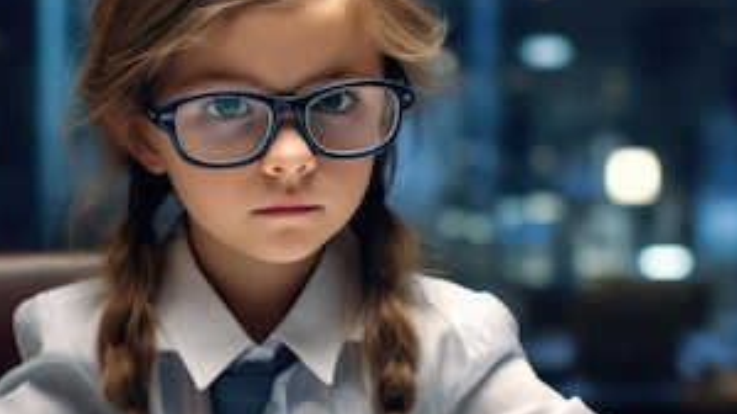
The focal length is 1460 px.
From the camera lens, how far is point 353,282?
1239mm

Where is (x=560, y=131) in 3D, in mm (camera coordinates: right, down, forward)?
(610, -238, 4646)

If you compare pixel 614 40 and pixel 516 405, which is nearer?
pixel 516 405

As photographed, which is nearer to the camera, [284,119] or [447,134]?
[284,119]

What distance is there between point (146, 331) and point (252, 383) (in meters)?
0.10

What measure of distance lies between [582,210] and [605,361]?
53 centimetres

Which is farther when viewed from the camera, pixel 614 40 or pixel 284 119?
pixel 614 40

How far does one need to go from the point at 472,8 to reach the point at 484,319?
10.9ft

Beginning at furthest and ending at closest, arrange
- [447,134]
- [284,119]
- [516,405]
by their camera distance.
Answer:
[447,134] → [516,405] → [284,119]

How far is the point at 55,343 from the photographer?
1.18 m

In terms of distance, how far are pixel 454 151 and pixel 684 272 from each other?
2.77ft

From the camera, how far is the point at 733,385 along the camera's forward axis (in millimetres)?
4483

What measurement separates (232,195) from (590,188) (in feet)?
12.3

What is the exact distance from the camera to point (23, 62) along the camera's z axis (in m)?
4.17

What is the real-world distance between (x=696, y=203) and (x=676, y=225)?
9 cm

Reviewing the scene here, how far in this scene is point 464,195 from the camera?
15.0 feet

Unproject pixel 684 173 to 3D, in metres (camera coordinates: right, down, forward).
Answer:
(1.01, -0.11, 4.67)

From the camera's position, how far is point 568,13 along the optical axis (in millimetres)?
4622

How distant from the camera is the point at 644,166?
4.71m

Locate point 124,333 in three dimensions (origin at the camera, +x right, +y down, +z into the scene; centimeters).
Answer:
(-19, 10, 116)

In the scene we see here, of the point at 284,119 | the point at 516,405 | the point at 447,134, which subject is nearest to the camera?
the point at 284,119

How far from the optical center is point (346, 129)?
3.39 feet

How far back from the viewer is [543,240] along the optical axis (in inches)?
183
